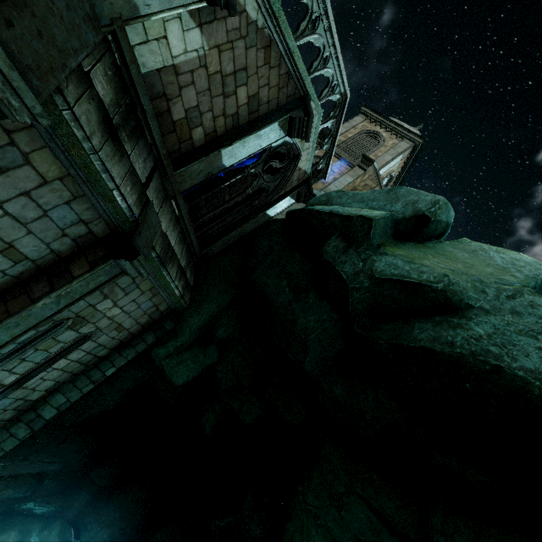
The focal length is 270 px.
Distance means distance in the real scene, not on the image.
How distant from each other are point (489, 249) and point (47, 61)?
843cm

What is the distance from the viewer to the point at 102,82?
3701 mm

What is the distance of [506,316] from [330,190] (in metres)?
12.5

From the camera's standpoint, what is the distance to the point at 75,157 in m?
3.68

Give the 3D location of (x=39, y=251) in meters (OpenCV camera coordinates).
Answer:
(-3.79, -0.31, 4.43)

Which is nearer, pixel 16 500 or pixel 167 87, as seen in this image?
pixel 167 87

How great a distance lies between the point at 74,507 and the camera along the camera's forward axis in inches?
499

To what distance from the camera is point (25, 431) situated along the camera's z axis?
700 cm

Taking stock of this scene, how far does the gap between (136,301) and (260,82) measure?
6.23m

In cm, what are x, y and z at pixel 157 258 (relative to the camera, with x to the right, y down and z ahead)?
(-260, -28, 618)

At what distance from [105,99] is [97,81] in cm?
22

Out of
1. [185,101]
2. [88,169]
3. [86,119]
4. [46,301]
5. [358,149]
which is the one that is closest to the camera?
[86,119]

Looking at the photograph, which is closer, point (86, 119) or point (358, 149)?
point (86, 119)

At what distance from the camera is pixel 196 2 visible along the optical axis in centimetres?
411

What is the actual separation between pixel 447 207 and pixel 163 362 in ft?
29.2

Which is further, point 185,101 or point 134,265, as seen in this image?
point 185,101

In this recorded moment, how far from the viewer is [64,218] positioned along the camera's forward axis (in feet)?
14.3

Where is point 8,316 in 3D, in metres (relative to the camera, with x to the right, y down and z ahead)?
(-4.09, 0.71, 4.22)

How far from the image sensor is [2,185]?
3.52 meters

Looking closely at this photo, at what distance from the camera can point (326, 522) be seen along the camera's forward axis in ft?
22.7

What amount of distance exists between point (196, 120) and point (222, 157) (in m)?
0.95

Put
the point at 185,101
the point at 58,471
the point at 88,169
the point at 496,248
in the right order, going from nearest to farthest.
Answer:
the point at 88,169
the point at 185,101
the point at 496,248
the point at 58,471

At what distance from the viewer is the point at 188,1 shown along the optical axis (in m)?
4.04
